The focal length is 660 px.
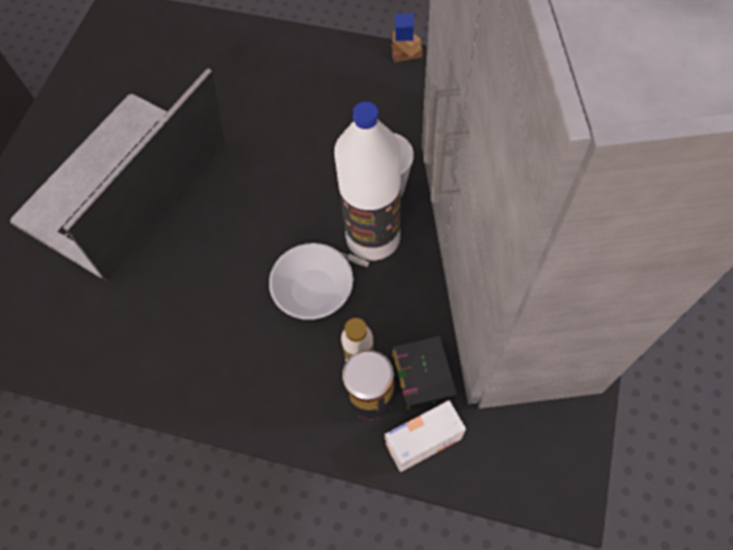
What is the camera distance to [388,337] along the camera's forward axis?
101.2 cm

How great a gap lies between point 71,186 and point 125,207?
219mm

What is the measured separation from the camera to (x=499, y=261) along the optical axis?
0.639m

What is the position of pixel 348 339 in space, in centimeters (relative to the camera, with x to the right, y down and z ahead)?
(-2.4, 8.9, 90.6)

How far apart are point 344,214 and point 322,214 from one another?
0.431 feet

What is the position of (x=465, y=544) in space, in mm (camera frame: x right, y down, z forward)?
(226, 615, 1498)

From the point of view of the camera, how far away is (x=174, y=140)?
101.1 centimetres

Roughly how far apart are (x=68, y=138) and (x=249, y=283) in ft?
1.497

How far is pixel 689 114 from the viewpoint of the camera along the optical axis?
406mm

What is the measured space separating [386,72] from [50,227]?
25.60 inches

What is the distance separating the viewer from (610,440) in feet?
3.052

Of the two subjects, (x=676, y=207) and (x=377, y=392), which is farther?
(x=377, y=392)

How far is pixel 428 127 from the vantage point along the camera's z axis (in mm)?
790

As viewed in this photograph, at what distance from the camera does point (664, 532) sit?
1491 mm

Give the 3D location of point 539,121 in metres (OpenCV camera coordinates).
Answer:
(0.120, -0.106, 0.457)

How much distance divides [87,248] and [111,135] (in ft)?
1.040

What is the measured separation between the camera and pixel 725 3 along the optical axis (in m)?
0.445

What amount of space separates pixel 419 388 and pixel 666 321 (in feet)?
1.192

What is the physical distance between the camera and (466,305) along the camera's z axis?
2.855 ft
